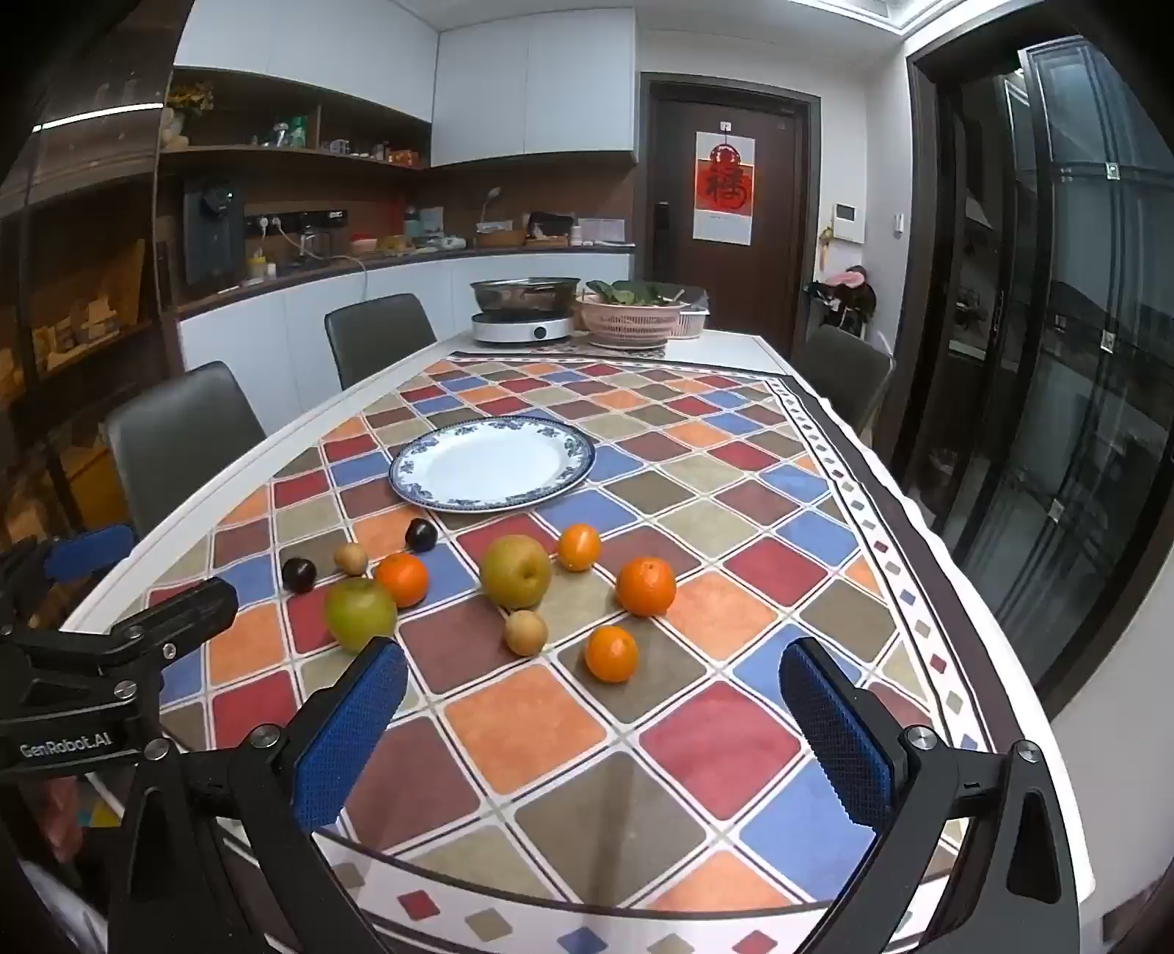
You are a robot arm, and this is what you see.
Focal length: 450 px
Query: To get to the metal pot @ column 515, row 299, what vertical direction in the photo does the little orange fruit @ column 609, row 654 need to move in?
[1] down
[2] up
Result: 2
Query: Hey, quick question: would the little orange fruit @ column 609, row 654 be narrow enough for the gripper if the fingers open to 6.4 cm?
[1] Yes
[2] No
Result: 1
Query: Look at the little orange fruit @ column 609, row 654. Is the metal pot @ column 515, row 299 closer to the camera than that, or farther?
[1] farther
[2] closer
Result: 1
